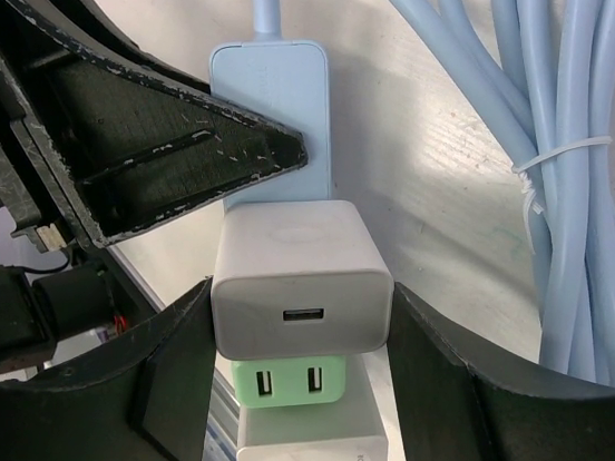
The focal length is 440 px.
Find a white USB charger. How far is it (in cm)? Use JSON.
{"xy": [300, 287], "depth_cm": 12.7}
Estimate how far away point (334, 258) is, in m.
0.13
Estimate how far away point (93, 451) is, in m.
0.06
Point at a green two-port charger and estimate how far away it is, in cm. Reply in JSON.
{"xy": [289, 385], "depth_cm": 14.7}
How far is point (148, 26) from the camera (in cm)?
29.0
